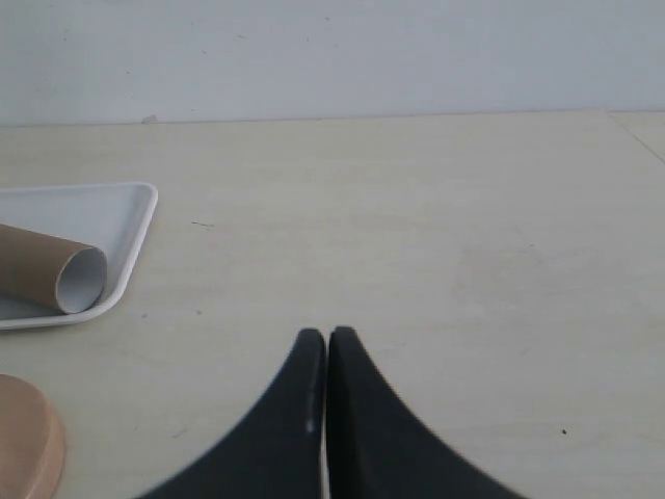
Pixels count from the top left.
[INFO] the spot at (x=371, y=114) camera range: 0.67 m
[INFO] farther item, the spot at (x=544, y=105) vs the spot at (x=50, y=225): the spot at (x=544, y=105)
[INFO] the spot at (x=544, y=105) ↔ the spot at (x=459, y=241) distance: 0.32 m
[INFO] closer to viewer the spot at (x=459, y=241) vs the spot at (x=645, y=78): the spot at (x=459, y=241)
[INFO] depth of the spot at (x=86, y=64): 0.62 m
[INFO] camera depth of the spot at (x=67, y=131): 0.66 m
